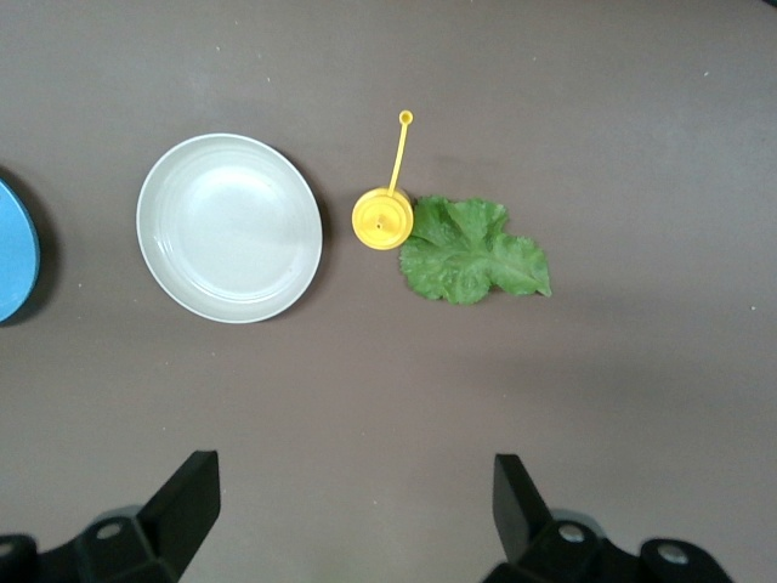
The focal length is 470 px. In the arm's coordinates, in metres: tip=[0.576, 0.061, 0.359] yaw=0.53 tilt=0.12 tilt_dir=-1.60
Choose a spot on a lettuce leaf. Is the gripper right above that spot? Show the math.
Lettuce leaf: at (474, 249)
Going straight down, the gripper lands at: (398, 277)
Error right in the picture ≈ 0.081 m
Error up in the picture ≈ 0.031 m
Picture right, in the arm's axes = (cos(yaw), sin(yaw)) = (cos(0.53), sin(0.53)) = (0.863, 0.506)
Picture up, in the arm's axes = (-sin(yaw), cos(yaw)) = (-0.506, 0.863)
Move = error right × picture right + error up × picture up = 0.081 × (0.863, 0.506) + 0.031 × (-0.506, 0.863) = (0.054, 0.068) m
New position = tip + move = (0.576, 0.061) + (0.054, 0.068) = (0.630, 0.129) m
Distance to move = √(0.054² + 0.068²) = 0.087 m
Lined up (within 0.02 m)? 0.087 ≥ 0.02, so no
